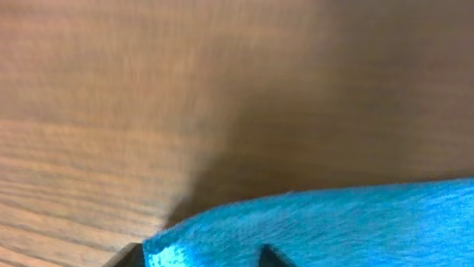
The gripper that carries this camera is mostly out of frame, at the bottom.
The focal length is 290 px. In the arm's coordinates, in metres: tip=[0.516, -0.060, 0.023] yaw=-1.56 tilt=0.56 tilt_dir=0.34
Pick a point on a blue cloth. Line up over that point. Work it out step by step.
Blue cloth: at (378, 241)
Spot straight below the gripper: (204, 246)
Error right in the picture ≈ 0.066 m
Error up in the picture ≈ 0.004 m
Picture right, in the arm's axes = (cos(yaw), sin(yaw)) = (cos(-1.56), sin(-1.56)) = (0.011, -1.000)
Picture up, in the arm's axes = (-sin(yaw), cos(yaw)) = (1.000, 0.011)
Move = error right × picture right + error up × picture up = 0.066 × (0.011, -1.000) + 0.004 × (1.000, 0.011) = (0.005, -0.066) m
Target = tip + move = (0.516, -0.060) + (0.005, -0.066) = (0.521, -0.126) m
Length of the move = √(0.005² + (-0.066)²) = 0.066 m
Lined up to begin with (within 0.02 m)? 0.066 ≥ 0.02, so no
